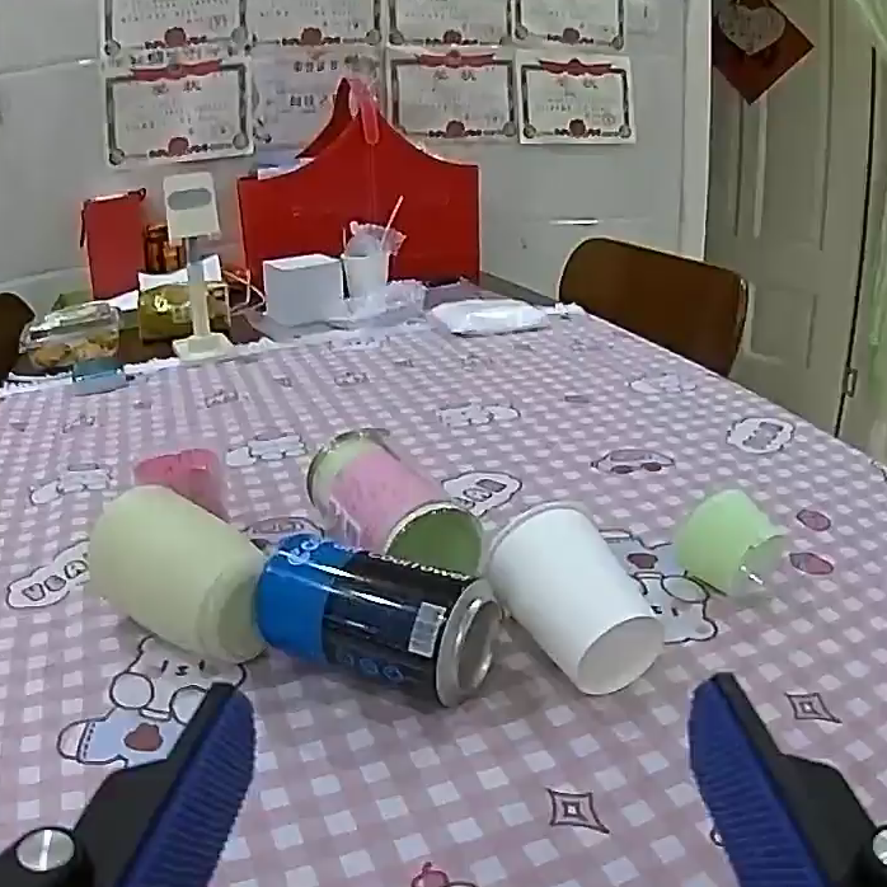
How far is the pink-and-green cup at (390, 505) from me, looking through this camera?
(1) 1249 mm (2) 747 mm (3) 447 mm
3
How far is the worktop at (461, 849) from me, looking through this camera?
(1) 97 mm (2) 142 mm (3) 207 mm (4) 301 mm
4
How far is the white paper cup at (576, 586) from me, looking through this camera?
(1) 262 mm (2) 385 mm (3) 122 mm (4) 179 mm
2
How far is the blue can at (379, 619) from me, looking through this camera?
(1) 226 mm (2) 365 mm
2
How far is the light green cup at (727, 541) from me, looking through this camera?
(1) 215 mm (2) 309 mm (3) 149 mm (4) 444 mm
4
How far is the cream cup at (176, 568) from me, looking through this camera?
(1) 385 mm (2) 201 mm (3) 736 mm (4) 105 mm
1
